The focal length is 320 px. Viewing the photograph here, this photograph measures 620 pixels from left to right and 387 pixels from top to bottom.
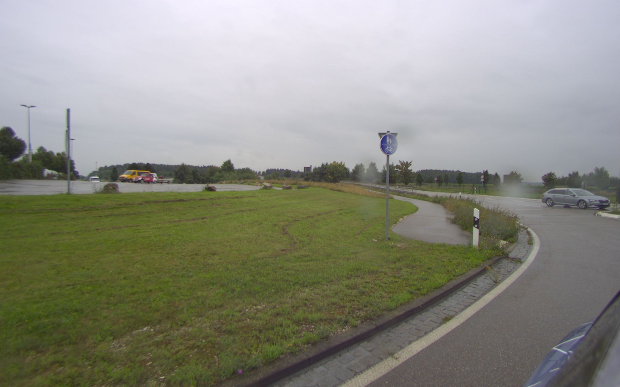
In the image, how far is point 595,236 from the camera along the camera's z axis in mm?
10617

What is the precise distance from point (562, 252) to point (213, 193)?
41.7ft

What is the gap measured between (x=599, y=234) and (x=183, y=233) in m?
13.3

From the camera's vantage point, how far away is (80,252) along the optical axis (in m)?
5.67

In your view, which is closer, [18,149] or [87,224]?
[87,224]

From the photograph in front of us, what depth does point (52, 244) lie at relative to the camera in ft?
19.6

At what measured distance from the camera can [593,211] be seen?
20.4 metres

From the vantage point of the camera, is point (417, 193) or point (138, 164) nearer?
point (417, 193)

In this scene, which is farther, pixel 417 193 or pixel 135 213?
pixel 417 193

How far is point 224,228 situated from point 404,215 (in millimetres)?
9756

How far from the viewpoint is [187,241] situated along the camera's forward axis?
7.04 m

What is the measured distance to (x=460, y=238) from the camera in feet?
32.2

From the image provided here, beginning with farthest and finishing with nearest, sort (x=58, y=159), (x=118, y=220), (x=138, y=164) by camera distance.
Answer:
(x=138, y=164), (x=58, y=159), (x=118, y=220)

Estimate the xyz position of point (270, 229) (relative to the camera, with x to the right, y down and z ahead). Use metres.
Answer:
(-1.03, 1.11, 9.28)

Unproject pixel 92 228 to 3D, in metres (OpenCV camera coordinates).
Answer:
(-4.88, 0.86, 7.33)

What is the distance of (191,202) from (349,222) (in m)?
5.96

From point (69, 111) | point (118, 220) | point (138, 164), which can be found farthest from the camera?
point (138, 164)

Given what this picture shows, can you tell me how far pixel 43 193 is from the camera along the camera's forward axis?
11.1 m

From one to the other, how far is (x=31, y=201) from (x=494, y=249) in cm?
1204

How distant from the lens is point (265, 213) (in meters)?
11.7

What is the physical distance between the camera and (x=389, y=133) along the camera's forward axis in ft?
30.7

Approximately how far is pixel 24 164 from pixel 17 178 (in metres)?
3.30

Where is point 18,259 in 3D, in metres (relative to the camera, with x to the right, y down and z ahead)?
(-4.57, 1.07, 5.10)
